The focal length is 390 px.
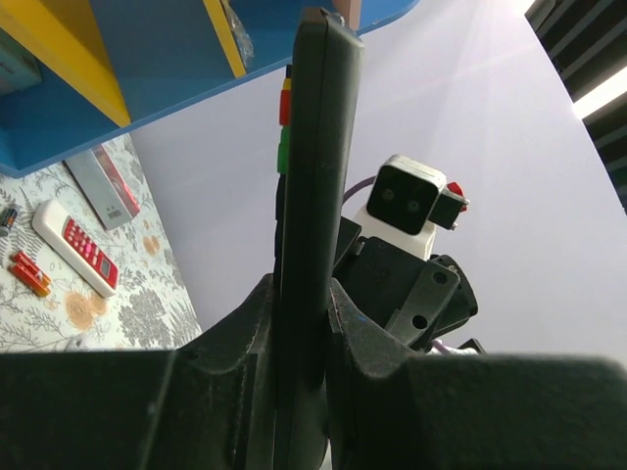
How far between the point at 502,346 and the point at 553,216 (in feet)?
0.98

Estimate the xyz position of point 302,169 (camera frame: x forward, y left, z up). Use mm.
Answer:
(83, 1, 15)

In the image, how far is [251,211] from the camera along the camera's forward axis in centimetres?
86.0

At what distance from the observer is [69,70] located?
1.016 feet

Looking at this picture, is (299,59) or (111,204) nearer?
(299,59)

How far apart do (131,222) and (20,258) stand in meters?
0.31

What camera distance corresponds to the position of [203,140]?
34.93 inches

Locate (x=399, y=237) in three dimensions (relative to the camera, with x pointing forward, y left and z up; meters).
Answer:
(0.262, -0.064, 0.001)

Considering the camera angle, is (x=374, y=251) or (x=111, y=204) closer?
(x=374, y=251)

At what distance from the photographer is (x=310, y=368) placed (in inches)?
4.00

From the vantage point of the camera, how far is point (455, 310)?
299mm

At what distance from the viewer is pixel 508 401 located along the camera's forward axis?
32mm

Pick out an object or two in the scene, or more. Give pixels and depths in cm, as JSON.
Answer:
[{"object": "black remote", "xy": [318, 147], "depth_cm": 8.1}]

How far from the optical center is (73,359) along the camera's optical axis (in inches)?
1.34

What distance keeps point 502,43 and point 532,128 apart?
21.2 cm

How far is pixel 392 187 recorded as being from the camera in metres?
0.26

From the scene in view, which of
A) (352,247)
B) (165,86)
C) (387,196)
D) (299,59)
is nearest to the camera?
(299,59)

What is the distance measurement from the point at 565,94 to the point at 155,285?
3.118 feet
